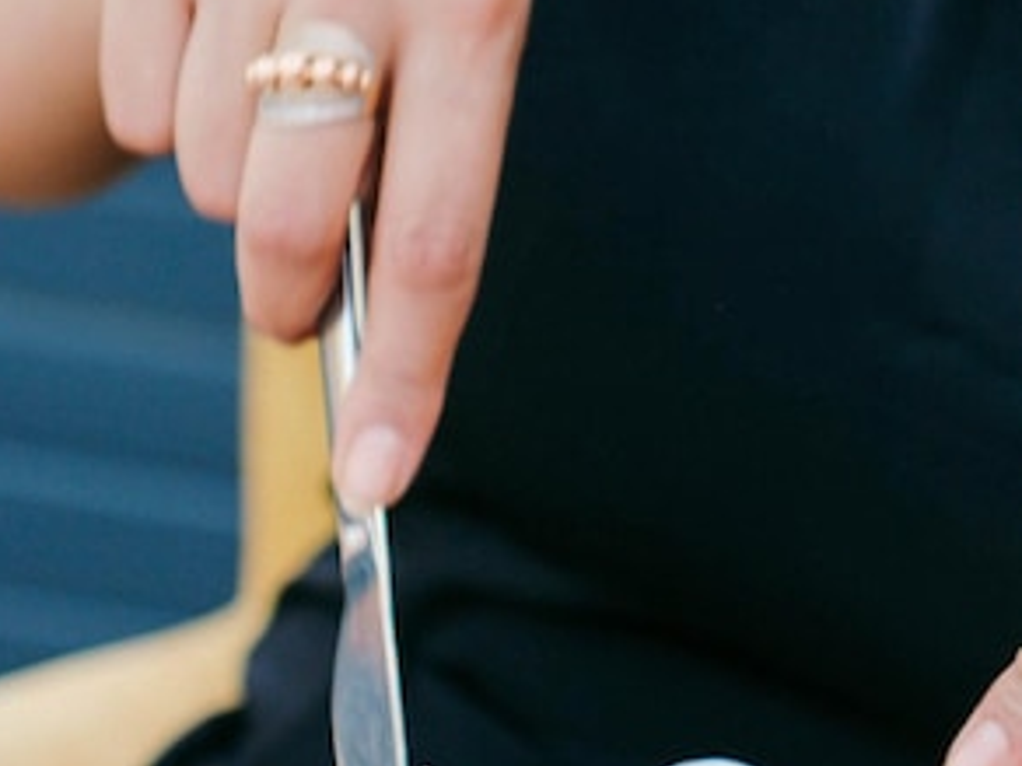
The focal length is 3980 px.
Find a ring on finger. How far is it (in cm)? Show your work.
Position in the image: (316, 78)
Edges: (246, 82), (379, 75)
Apparent span = sqrt((379 - 246)**2 + (82 - 75)**2) = 133 px
Actual span ~ 2.4 cm
Depth = focal length * actual span / apparent span = 3980 * 2.4 / 133 = 71.8 cm
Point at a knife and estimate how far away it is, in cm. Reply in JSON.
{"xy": [362, 564], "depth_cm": 74.0}
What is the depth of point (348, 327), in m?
0.745
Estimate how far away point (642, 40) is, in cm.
86.3
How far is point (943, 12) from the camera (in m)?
0.822
